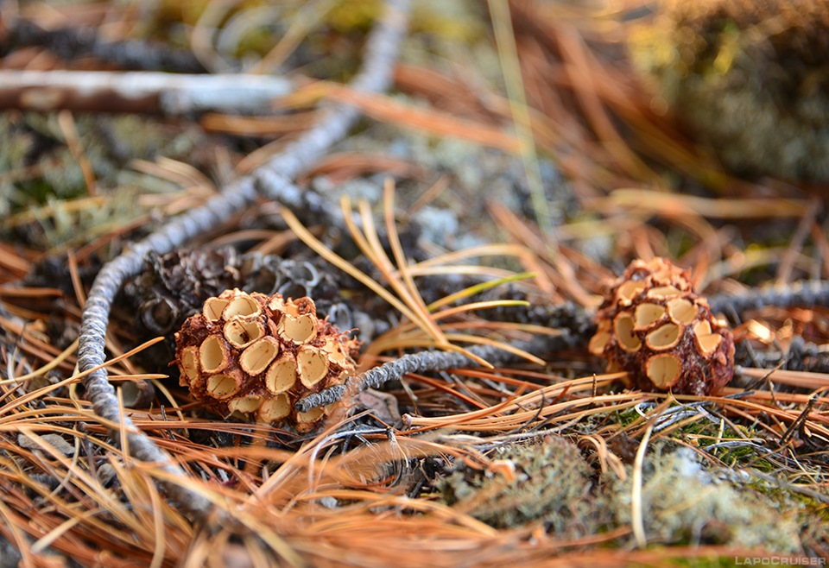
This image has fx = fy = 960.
What's the z-distance of the grey branch located at (434, 366) from the camera?
1. 25.6 centimetres 2. 15.0 centimetres
1

Is the spot at pixel (171, 170) nearer to the camera than the spot at pixel (158, 269), or the other way round?
1. the spot at pixel (158, 269) 2. the spot at pixel (171, 170)
1

How far does the camera sit from the pine cone located at (662, 332)?
1. 25.6 centimetres 2. 54.3 centimetres 3. 115.2 centimetres 4. 244.5 centimetres
1

how far away is the gnawed pine cone located at (262, 357) from the camera in this shot
1. 23.2 centimetres 2. 5.5 centimetres 3. 47.5 centimetres 4. 11.3 centimetres
1

Where along the depth axis is the spot at pixel (585, 410), counting from the camera?
1. 24.8 centimetres 2. 52.9 centimetres
1

Compute the depth of the spot at pixel (319, 356) in camera coordinates.
1. 4.9 centimetres 2. 23.3 centimetres 3. 10.7 centimetres
2

